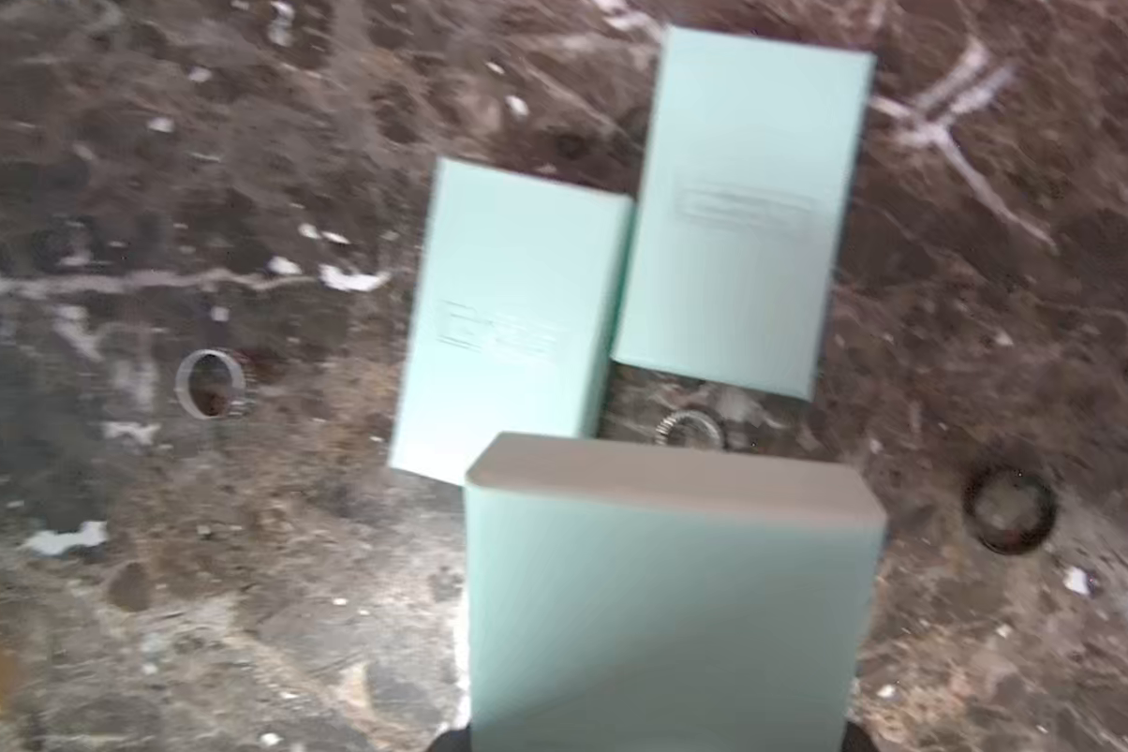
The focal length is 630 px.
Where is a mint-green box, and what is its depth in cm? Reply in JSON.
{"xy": [524, 248], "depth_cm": 16.3}
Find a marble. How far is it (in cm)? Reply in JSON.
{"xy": [124, 61], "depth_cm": 20.5}
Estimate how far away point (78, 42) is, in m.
0.206
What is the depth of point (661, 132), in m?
0.159
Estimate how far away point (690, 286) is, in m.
0.161
